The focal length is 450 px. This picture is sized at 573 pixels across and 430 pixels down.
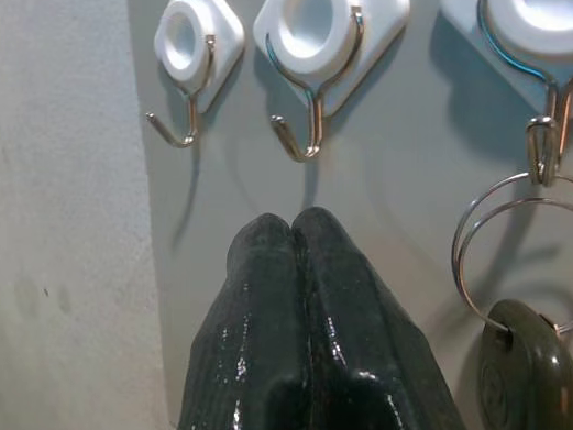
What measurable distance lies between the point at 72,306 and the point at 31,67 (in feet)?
0.563

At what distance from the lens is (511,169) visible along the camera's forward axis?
9.8cm

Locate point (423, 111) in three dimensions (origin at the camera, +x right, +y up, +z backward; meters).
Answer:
(0.033, 0.025, -0.109)

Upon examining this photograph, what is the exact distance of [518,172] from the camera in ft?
0.319

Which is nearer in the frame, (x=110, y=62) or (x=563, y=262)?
(x=563, y=262)

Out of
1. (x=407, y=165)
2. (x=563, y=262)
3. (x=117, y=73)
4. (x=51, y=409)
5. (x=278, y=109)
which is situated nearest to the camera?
(x=563, y=262)

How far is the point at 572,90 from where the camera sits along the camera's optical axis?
0.088 metres

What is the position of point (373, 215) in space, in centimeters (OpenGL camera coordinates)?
(2.4, 0.0, -12.5)

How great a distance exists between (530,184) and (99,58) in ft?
0.680

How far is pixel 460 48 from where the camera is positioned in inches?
3.99

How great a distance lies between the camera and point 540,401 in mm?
91

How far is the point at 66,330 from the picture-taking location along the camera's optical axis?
341 mm

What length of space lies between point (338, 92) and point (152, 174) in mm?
114

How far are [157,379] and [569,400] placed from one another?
20.9 cm

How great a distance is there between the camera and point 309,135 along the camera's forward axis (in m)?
0.133

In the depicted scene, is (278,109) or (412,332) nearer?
(412,332)

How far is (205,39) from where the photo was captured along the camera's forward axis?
0.494 feet

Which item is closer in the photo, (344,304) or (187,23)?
(344,304)

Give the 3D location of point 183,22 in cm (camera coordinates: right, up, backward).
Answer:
(-3.8, 7.1, -16.0)

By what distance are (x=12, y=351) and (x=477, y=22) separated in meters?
0.555

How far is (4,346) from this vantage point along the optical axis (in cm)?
50.4

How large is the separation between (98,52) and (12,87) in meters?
0.148

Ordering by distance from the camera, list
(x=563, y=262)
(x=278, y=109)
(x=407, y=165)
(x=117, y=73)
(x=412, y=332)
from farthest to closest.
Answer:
1. (x=117, y=73)
2. (x=278, y=109)
3. (x=407, y=165)
4. (x=563, y=262)
5. (x=412, y=332)
